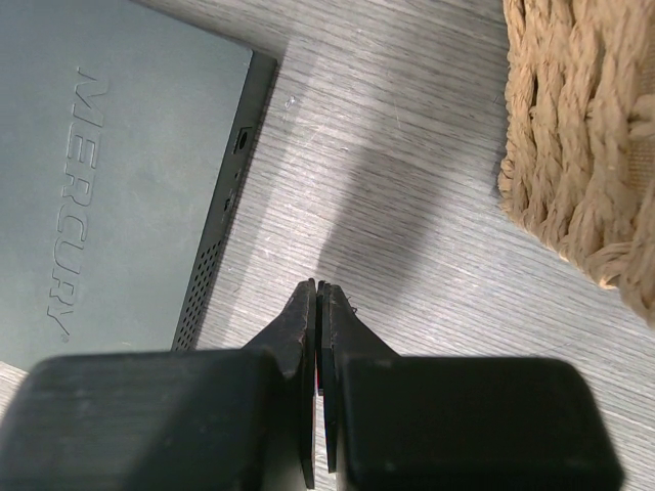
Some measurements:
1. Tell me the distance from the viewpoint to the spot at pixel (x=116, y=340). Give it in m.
0.16 meters
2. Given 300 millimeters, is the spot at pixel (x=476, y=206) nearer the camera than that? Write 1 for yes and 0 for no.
1
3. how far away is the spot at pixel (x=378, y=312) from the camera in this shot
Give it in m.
0.17 meters
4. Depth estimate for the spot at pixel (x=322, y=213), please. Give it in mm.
158 millimeters
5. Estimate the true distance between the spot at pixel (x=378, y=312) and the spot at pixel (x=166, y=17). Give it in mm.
129 millimeters
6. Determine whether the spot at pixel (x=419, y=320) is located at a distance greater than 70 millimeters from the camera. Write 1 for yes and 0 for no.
1
